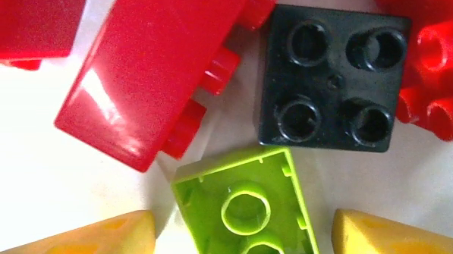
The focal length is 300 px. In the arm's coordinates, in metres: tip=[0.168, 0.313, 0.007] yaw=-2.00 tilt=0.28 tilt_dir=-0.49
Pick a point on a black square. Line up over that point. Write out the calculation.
Black square: at (328, 79)
Spot straight below the gripper: (244, 224)
Offset right in the image ≈ 0.017 m
Offset up in the image ≈ 0.046 m
Image right, in the arm's axes = (cos(yaw), sin(yaw)) = (cos(-2.00), sin(-2.00)) = (-0.416, -0.909)
Image up, in the arm's axes = (-sin(yaw), cos(yaw)) = (0.909, -0.416)
Move = offset right × image right + offset up × image up = 0.017 × (-0.416, -0.909) + 0.046 × (0.909, -0.416) = (0.035, -0.035) m
Target = tip + move = (0.168, 0.313) + (0.035, -0.035) = (0.203, 0.278) m
Distance to move = √(0.035² + (-0.035)²) = 0.049 m
Lined up to begin with (within 0.02 m)? 0.049 ≥ 0.02, so no
